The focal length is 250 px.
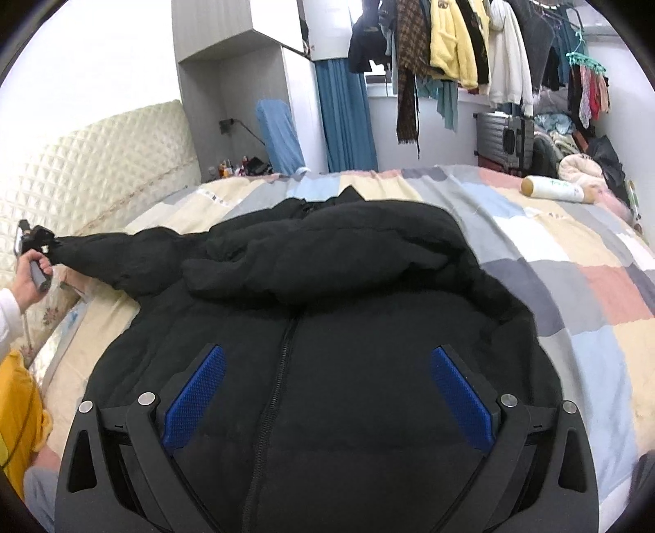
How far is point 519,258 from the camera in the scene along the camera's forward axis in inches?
14.02

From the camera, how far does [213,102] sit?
112.2 cm

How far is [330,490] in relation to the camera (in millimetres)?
123

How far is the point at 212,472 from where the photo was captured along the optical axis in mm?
135

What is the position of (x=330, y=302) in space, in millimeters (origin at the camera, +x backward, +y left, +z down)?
(-289, -6, 34)

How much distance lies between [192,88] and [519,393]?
62.92 inches

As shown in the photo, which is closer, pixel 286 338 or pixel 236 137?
pixel 286 338

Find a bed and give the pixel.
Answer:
[565,262]

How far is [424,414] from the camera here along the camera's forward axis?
16.8cm

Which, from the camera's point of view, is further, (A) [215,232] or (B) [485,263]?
(A) [215,232]

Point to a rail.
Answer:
(548, 6)

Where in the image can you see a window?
(380, 85)

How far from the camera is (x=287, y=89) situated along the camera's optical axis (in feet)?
3.681

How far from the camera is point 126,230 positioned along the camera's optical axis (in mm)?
565

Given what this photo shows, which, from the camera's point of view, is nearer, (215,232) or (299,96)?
(215,232)

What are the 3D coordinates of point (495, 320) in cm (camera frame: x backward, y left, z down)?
(-24.4, -20.1, 5.6)

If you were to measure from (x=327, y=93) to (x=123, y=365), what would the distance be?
2165mm

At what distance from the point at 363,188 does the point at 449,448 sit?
0.688 meters

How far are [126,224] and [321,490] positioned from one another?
98.6cm

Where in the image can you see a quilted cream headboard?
[102, 165]

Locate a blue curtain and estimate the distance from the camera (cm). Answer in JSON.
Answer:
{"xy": [343, 119], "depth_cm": 180.3}

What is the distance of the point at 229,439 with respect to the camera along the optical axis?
0.531 ft

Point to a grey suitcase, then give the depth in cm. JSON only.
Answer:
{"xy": [505, 139], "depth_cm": 125.8}
